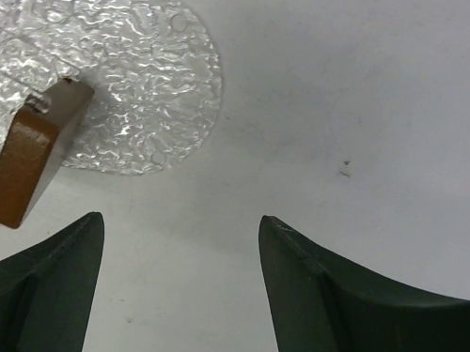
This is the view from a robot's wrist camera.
the brown end block distance (gripper tips) (millimeters) ... 68
